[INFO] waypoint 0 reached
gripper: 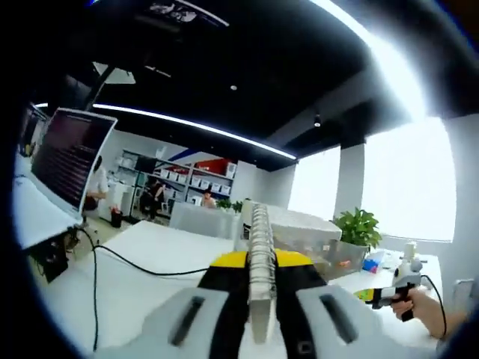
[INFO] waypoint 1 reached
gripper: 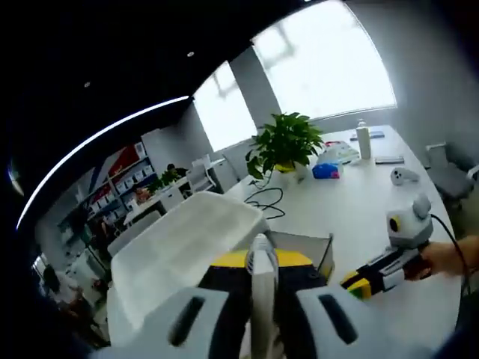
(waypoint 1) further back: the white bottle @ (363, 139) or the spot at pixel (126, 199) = spot at pixel (126, 199)
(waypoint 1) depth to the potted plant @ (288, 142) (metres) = 0.71
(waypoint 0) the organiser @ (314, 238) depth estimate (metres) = 0.32
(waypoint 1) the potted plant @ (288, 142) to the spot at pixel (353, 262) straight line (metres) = 0.57
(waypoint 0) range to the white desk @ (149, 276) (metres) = 0.29
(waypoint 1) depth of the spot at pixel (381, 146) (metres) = 0.76
